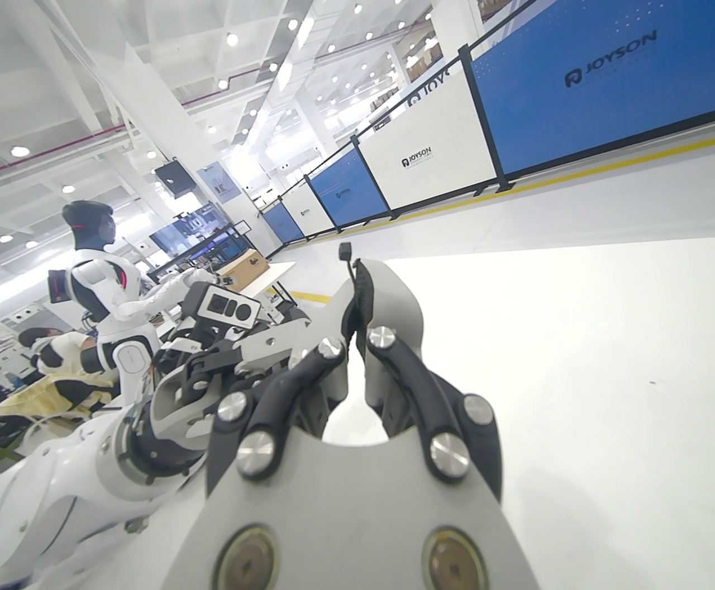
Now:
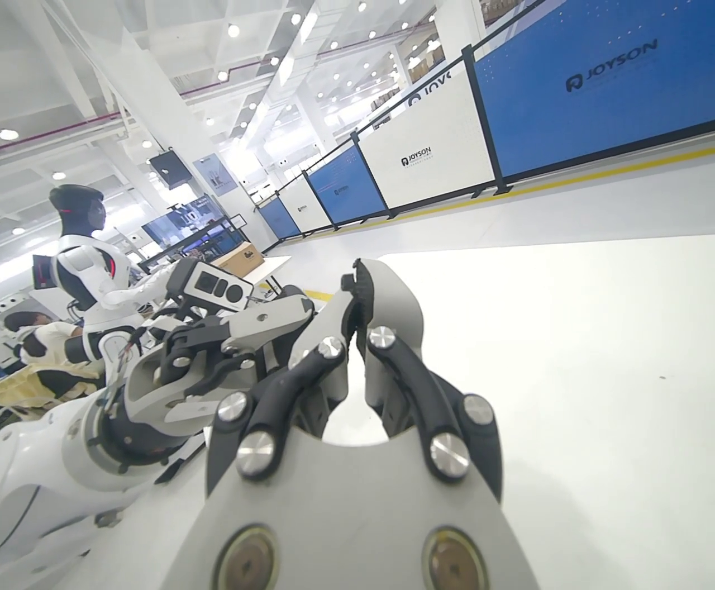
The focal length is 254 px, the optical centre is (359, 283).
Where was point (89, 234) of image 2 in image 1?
[101, 248]
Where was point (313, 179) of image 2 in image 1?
[314, 183]
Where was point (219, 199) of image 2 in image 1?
[224, 206]
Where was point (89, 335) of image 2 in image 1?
[103, 345]
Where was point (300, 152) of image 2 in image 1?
[301, 156]
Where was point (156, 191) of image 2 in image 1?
[161, 201]
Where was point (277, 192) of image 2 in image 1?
[280, 197]
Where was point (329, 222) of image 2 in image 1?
[332, 225]
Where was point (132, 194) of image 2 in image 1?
[138, 203]
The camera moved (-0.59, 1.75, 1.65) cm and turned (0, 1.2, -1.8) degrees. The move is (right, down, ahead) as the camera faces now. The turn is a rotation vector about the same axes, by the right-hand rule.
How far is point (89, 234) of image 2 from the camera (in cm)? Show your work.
In image 1: (101, 248)
Lens distortion: too large to triangulate
Estimated depth: about 129.0 cm
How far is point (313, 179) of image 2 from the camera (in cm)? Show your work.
In image 1: (314, 183)
Lens distortion: small
Corrected for the turn = (314, 183) rotated by (0, -1.2, 1.8) degrees = (312, 181)
Shift in y = 181 - 179 = 2 px, too small to triangulate
Estimated depth: about 355.0 cm
